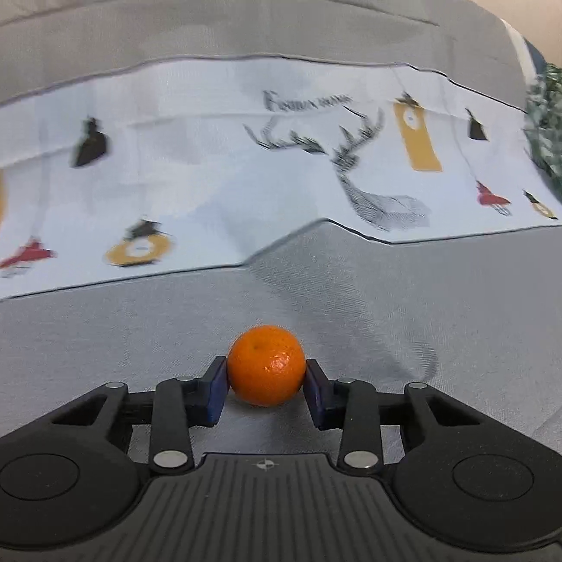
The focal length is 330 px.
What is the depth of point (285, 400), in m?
0.13
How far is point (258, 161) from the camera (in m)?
0.35
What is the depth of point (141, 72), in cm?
31.7
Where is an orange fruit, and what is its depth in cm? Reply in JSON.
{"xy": [266, 363], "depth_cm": 12.4}
